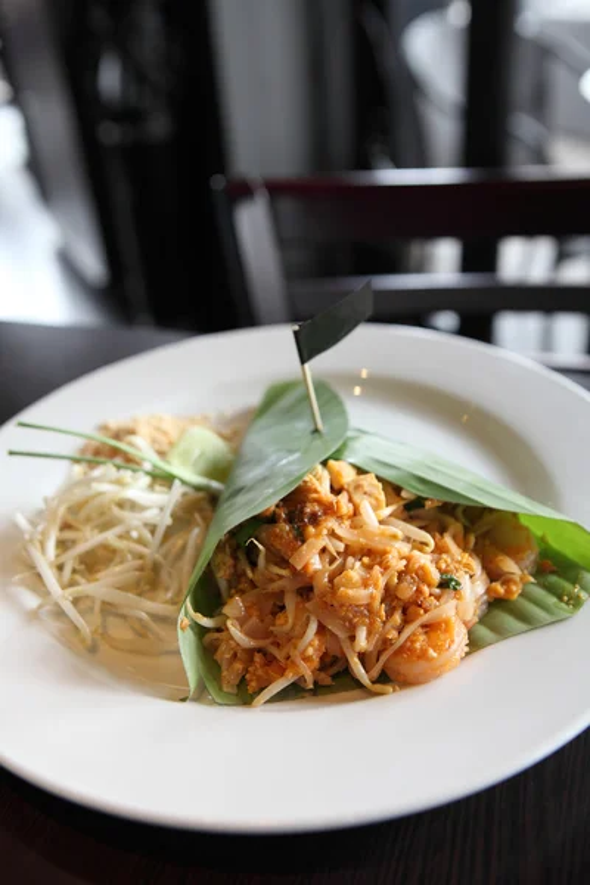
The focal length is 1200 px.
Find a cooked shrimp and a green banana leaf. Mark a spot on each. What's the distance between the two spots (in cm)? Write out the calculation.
Cooked shrimp: pixel (429, 652), depth: about 47.1 cm
Green banana leaf: pixel (255, 491), depth: about 54.0 cm
Gap in the image plane: about 9.3 cm
Depth gap = 54.0 - 47.1 = 6.9 cm
Distance = sqrt(gap in the image plane^2 + depth gap^2) = sqrt(9.3^2 + 6.9^2) = 11.6 cm
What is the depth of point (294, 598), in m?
0.512
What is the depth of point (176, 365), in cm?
70.3
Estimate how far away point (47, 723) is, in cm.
45.4
